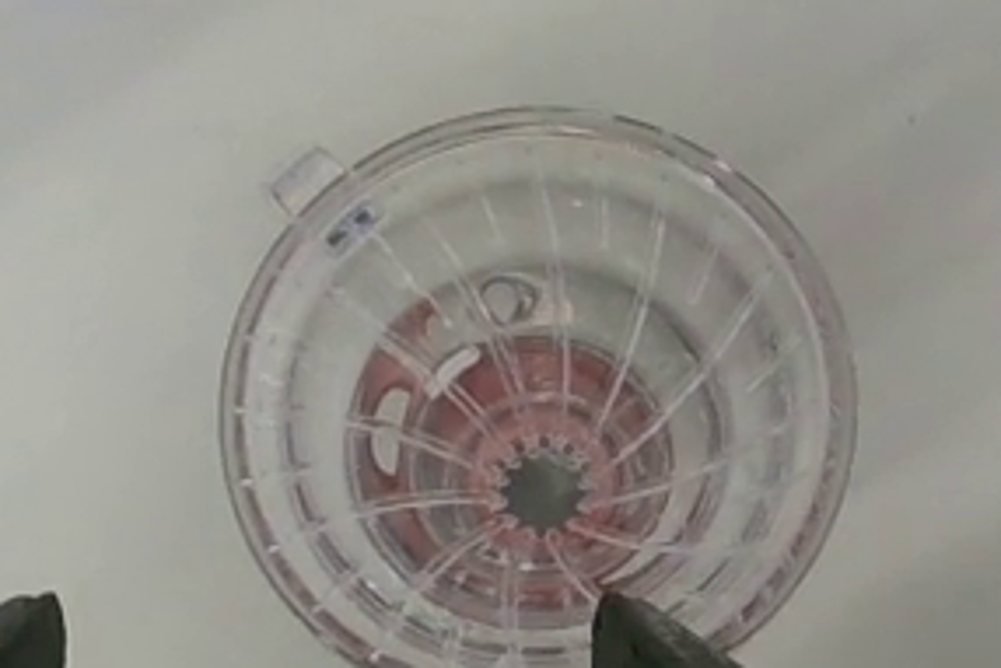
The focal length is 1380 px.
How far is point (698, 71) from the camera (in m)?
0.455
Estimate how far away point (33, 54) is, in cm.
49.6
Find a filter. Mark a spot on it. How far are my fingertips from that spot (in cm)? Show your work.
Where the fingertips would meet: at (322, 625), depth ≈ 14.9 cm
Filter: at (540, 375), depth ≈ 28.5 cm
Ahead = object depth − fingertip depth = 28.5 − 14.9 = 13.6 cm
Right of the fingertips ≈ 4.4 cm
Down from the fingertips ≈ -3.6 cm
Total distance = √(ahead² + right² + down²) = √(13.6² + 4.4² + (-3.6)²) = 14.7 cm
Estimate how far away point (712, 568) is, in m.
0.232
